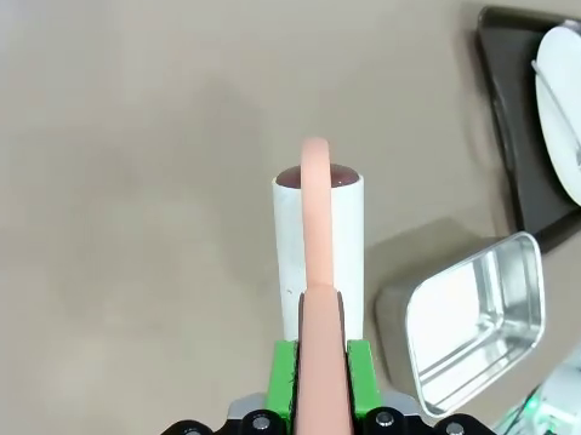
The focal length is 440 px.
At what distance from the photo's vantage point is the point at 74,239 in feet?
0.885

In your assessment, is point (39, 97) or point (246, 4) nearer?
point (39, 97)

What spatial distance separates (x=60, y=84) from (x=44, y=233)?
0.330 feet

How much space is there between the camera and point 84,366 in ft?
0.882

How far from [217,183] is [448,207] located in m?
0.229

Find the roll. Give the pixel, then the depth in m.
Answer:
[346,250], 0.190 m

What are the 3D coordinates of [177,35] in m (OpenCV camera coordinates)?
(-0.084, -0.134, 0.300)

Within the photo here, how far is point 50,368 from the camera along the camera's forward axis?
258mm

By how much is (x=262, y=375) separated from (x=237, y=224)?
4.64 inches

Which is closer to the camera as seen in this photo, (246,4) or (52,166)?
(52,166)

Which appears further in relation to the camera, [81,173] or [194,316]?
[194,316]

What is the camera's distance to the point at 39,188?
259mm

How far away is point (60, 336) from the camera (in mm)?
262

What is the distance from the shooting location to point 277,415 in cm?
10.6

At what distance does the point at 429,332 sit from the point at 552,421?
1.807 ft

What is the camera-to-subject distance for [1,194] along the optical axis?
0.812 ft

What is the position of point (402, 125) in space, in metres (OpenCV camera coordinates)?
(0.101, -0.085, 0.387)

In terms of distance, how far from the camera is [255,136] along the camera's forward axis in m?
0.326
